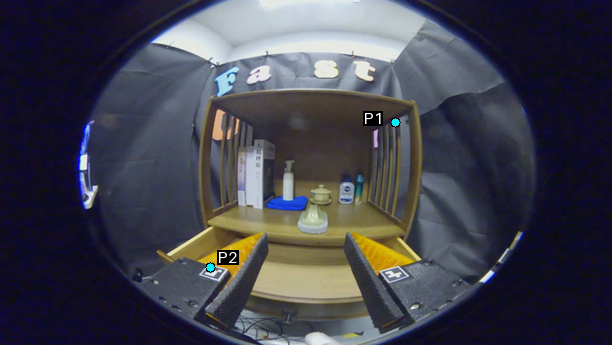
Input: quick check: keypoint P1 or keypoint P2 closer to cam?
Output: The nearer one is keypoint P2.
